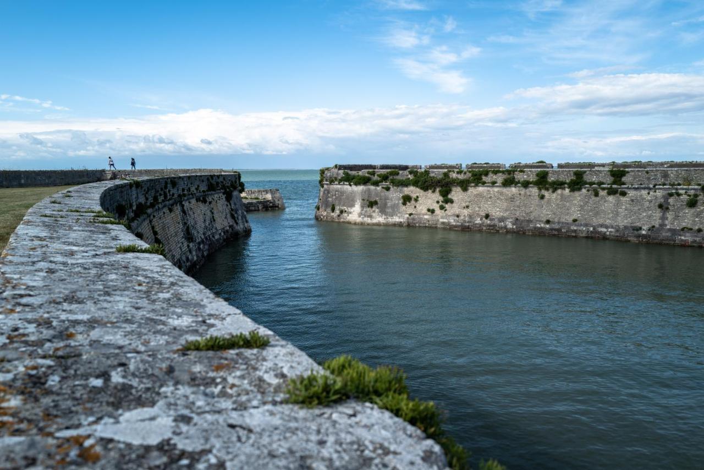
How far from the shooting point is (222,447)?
261 centimetres

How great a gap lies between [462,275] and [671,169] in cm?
1702

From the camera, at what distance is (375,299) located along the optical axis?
15.5 metres

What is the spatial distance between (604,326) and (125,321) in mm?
12699

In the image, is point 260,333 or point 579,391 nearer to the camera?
point 260,333

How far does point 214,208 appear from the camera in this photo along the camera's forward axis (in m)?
28.0

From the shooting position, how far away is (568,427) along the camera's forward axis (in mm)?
7738

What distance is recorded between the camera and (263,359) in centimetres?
373

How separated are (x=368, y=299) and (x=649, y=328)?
828 cm

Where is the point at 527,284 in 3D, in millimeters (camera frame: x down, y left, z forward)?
(1916, -6763, 17391)

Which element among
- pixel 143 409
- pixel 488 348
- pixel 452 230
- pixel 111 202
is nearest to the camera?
pixel 143 409

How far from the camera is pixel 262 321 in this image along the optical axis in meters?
13.2

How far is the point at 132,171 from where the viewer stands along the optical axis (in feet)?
129

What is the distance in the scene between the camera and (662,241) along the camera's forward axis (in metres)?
26.1

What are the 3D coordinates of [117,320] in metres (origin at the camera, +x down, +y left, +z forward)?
(0.82, 2.26, 4.36)

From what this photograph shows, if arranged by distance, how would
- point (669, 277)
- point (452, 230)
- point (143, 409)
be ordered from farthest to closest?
point (452, 230), point (669, 277), point (143, 409)

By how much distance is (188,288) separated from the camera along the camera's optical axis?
5.63 m

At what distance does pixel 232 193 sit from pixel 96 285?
2892 centimetres

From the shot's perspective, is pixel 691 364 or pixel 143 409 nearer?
pixel 143 409

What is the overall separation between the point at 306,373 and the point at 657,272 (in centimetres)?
2089

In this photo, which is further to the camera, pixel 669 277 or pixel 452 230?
pixel 452 230

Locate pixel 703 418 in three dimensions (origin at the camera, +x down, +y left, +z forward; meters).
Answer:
(3.29, -6.30, 8.11)

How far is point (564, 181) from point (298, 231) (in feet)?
60.7
